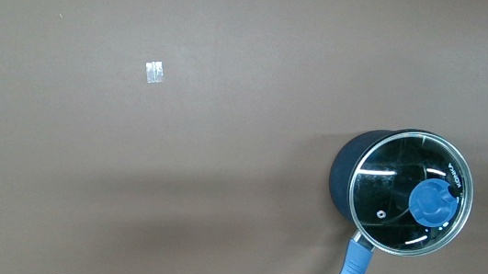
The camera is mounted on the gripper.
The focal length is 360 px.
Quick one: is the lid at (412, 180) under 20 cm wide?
Yes
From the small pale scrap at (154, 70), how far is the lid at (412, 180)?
39.0 cm
